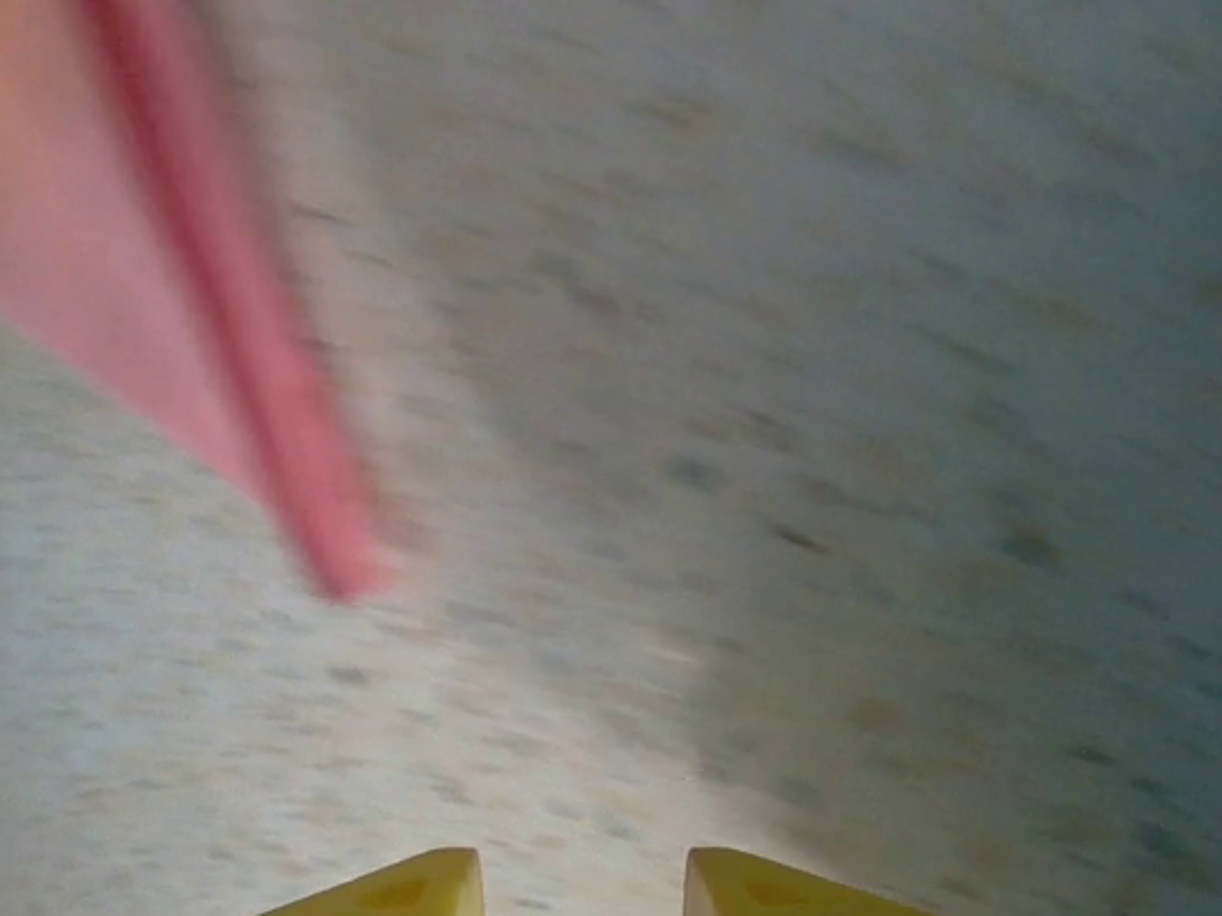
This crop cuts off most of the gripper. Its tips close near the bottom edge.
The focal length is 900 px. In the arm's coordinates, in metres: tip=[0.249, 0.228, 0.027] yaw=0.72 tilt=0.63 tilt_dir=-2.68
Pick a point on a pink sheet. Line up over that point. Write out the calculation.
Pink sheet: pixel (88, 194)
Where the gripper would land: (675, 807)
Error right in the picture ≈ -0.108 m
Error up in the picture ≈ 0.074 m
Picture right, in the arm's axes = (cos(yaw), sin(yaw)) = (cos(0.72), sin(0.72)) = (0.752, 0.659)
Picture up, in the arm's axes = (-sin(yaw), cos(yaw)) = (-0.659, 0.752)
Move = error right · picture right + error up · picture up = -0.108 · (0.752, 0.659) + 0.074 · (-0.659, 0.752) = (-0.130, -0.016) m
Target = tip + move = (0.249, 0.228) + (-0.130, -0.016) = (0.119, 0.212) m
Length of the move = √((-0.130)² + (-0.016)²) = 0.131 m
Lined up before the move (within 0.02 m)? 0.131 ≥ 0.02, so no
